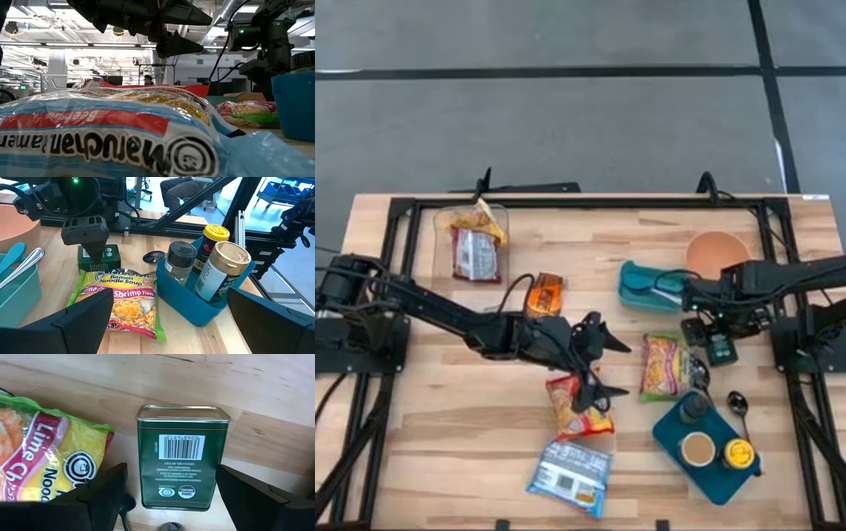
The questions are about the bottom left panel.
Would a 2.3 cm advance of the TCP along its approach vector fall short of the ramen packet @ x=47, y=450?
No
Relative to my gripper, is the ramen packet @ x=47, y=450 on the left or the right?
Left
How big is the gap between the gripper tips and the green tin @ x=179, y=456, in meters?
0.010 m
